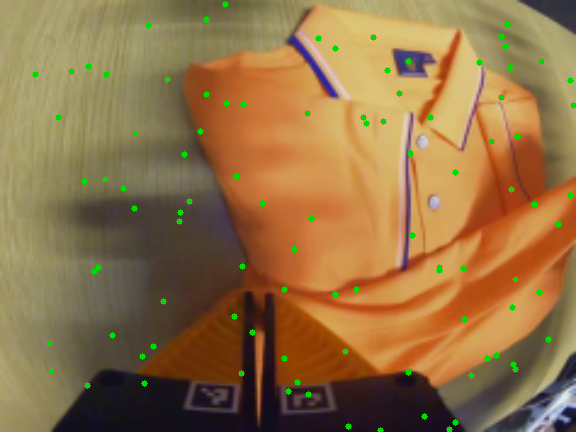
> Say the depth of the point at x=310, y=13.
0.178 m.
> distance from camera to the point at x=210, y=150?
0.166 m.
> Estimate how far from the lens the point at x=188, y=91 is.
0.161 m.
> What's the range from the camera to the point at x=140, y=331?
0.168 m.
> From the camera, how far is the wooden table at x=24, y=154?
0.146 m.
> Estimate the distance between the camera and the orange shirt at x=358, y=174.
0.186 m.
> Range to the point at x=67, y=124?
0.152 m.
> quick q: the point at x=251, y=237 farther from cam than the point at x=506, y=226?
No.
